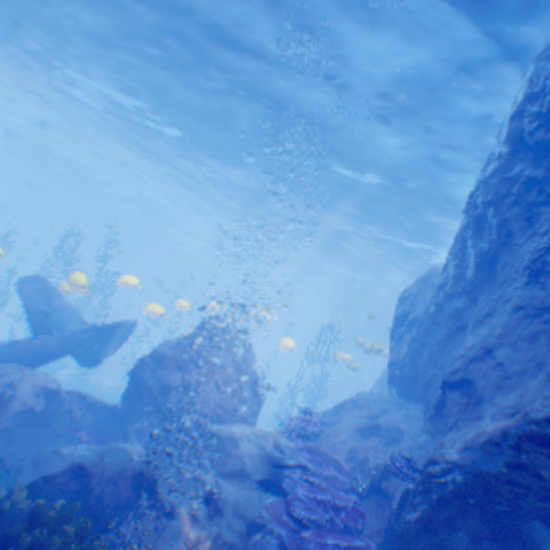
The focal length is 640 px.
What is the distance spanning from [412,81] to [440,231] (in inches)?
504

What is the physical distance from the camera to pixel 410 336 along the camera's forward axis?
1467 cm

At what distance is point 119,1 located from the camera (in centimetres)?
1964

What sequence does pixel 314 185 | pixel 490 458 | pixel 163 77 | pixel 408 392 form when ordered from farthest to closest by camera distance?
pixel 314 185, pixel 163 77, pixel 408 392, pixel 490 458

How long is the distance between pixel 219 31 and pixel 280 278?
46523mm

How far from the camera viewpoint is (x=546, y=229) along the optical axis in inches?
388

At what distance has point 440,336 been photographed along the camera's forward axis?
13.1 meters

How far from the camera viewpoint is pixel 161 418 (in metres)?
13.7

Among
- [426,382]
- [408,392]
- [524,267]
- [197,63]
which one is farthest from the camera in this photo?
[197,63]

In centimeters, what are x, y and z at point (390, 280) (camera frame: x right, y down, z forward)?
(823, 29, 4364)

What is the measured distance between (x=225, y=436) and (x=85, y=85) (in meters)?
22.0

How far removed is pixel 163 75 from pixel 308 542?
19.7 metres

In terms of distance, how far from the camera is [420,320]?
14371 mm

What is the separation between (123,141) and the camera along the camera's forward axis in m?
36.2

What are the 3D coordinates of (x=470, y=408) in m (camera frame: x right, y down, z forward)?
(3.07, 2.05, 9.65)

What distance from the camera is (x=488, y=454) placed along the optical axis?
684 centimetres

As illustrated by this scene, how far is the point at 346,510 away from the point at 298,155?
19.8 m

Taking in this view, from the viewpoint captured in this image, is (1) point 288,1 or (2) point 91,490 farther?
(1) point 288,1

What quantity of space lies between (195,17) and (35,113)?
22542 millimetres

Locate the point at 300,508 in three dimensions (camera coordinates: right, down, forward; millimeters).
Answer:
(386, 2933, 8260)

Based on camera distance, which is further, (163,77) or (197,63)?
(163,77)

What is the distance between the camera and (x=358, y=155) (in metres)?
23.6

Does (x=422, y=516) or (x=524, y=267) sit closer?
(x=422, y=516)
